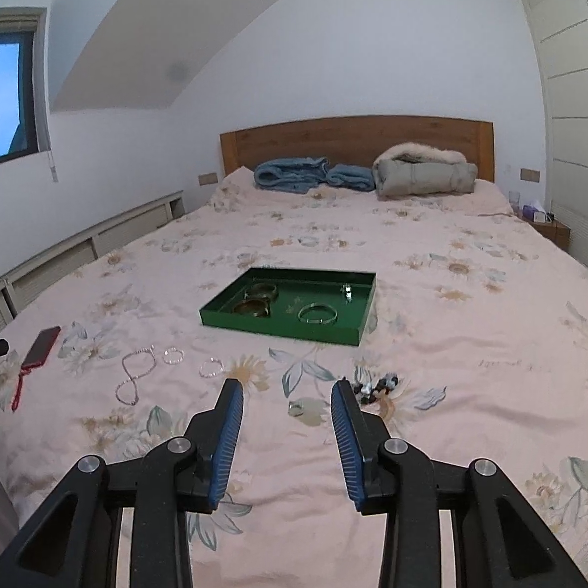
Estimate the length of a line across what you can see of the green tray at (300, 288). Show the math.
Physical span ≈ 30.8 cm
Opposite edges: (221, 292), (369, 310)
Span in pixels = sqrt((369 - 221)^2 + (310 - 292)^2) = 149 px
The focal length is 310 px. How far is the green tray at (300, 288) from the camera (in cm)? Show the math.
Distance from the camera = focal length * physical span / span in pixels = 310 * 30.8 / 149 = 64.1 cm
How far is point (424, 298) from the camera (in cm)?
56.1
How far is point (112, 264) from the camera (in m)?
0.990
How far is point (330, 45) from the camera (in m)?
1.454
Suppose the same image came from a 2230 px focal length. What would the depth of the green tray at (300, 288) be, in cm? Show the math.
Distance from the camera = focal length * physical span / span in pixels = 2230 * 30.8 / 149 = 461.0 cm
